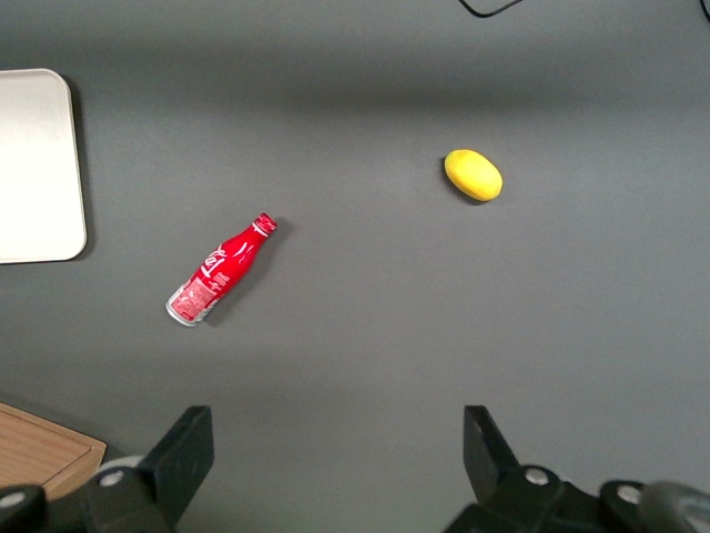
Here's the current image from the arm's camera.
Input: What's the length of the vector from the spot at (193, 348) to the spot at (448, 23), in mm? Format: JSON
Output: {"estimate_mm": 540}
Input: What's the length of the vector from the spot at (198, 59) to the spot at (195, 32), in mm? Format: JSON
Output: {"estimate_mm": 31}
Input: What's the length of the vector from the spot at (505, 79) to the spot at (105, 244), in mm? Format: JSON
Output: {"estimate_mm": 562}
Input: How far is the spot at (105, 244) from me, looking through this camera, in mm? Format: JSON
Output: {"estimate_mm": 584}
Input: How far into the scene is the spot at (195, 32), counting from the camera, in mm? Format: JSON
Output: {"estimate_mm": 552}
